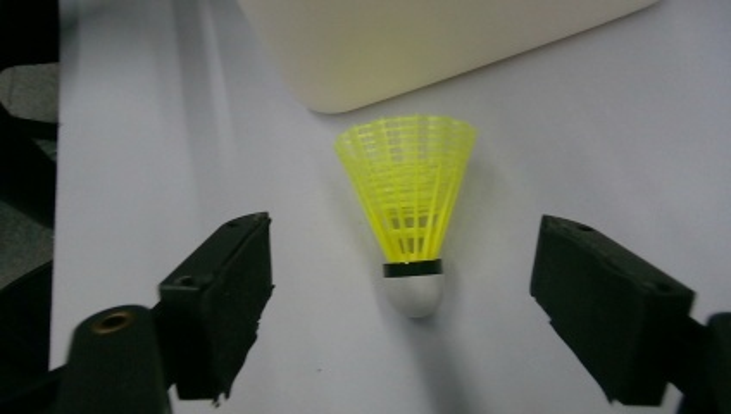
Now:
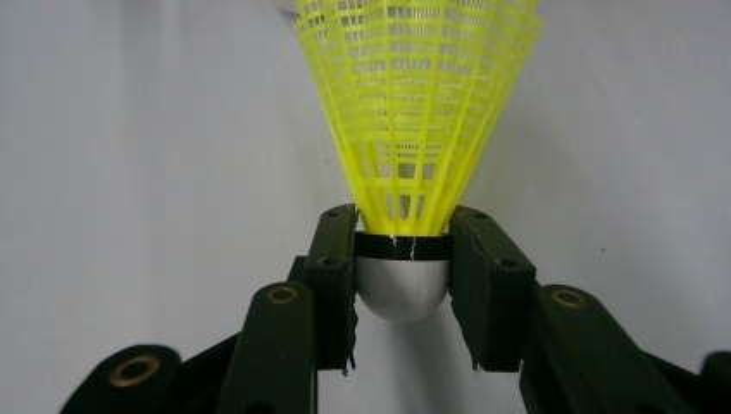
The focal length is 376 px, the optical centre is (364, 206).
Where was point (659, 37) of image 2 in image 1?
[595, 107]
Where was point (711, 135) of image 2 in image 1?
[642, 176]
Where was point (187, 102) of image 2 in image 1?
[244, 185]
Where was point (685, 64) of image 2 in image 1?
[616, 125]
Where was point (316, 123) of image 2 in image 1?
[348, 192]
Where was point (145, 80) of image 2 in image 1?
[208, 170]
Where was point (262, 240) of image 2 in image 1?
[317, 287]
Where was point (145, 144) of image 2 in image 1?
[214, 220]
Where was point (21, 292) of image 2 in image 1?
hidden
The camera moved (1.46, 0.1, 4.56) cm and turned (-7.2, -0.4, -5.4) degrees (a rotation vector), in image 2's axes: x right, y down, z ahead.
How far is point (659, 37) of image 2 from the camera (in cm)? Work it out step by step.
Same point in image 1: (595, 107)
Lens distortion: small
With the camera's turn undone = (595, 107) rotated by (7.2, 0.4, 5.4) degrees = (619, 78)
Shift in y = 78 − 37 = 41 px
Pixels from centre = 78 − 206 = -128 px
Depth = (focal length × move down − pixels from centre × move ahead) / shift = (376 × 0.1 − (-128) × 4.56) / 41 = (37.6 − (-583.68)) / 41 = 621.28 / 41 = 15.2 cm
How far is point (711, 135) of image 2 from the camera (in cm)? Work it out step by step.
Same point in image 1: (642, 176)
Lens distortion: small
With the camera's turn undone = (642, 176) rotated by (7.2, 0.4, 5.4) degrees = (654, 155)
Shift in x = 654 − 711 = -57 px
Pixels from centre = 654 − 364 = 290 px
Depth = (focal length × move right − pixels from centre × move ahead) / shift = (376 × 1.46 − 290 × 4.56) / (-57) = (548.96 − 1322.4) / (-57) = -773.44 / (-57) = 13.6 cm
